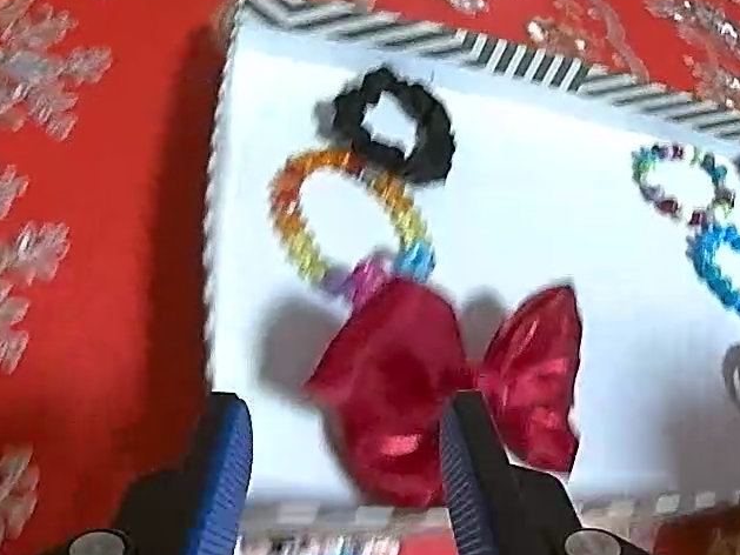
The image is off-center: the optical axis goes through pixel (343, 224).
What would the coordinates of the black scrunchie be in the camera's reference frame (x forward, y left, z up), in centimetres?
(31.7, -3.5, 2.9)
